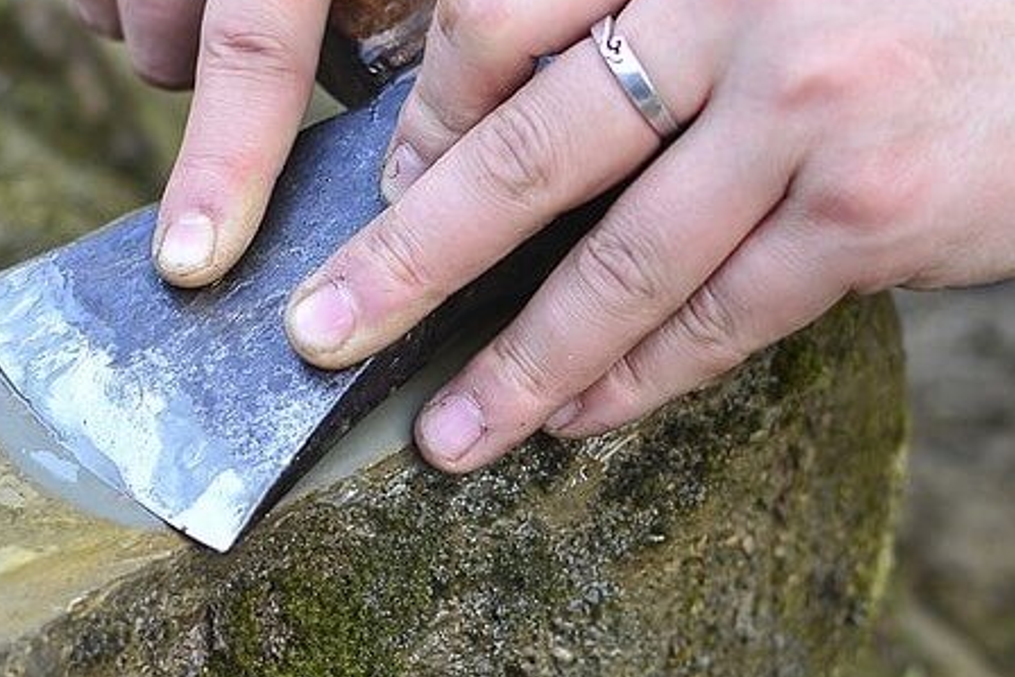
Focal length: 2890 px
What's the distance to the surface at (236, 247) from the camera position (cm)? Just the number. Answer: 51.3
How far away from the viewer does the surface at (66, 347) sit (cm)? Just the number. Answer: 50.9
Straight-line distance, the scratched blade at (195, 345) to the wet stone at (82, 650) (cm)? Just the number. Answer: 5.8
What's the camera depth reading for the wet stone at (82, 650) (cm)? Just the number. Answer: 47.8
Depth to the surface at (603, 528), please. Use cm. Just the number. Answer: 53.2
